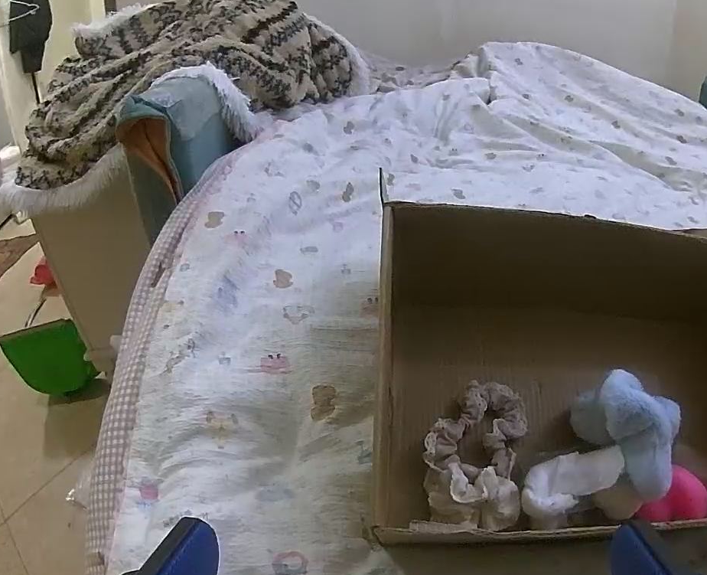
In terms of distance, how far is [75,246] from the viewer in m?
0.77

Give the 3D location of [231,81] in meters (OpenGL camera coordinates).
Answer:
(-0.187, 0.314, -0.647)

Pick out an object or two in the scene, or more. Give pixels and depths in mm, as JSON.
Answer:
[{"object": "white sock", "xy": [568, 478], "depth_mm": 228}, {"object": "green bin", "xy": [40, 356], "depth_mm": 944}, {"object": "bed", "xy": [266, 338], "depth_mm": 387}, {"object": "knitted blanket", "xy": [190, 53], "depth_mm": 619}, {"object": "open cardboard box", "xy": [573, 244], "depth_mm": 281}]

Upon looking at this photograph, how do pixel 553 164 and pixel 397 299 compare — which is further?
pixel 553 164

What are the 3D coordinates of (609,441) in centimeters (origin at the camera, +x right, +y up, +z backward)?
(15.6, -9.0, -24.6)

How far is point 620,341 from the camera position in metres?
0.33

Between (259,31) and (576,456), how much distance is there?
89.0 centimetres

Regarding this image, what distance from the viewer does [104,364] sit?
3.261 ft

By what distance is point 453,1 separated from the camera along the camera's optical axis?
1436 millimetres

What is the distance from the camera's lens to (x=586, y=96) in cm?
114.8

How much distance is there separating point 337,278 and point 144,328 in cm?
19.2

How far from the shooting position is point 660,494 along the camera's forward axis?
0.20m

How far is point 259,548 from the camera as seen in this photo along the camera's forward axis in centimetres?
23.8

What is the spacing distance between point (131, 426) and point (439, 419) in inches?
9.53

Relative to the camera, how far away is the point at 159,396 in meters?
0.33

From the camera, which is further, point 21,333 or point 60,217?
point 21,333

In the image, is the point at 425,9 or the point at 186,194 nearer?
the point at 186,194

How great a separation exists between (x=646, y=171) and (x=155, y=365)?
91.2 centimetres
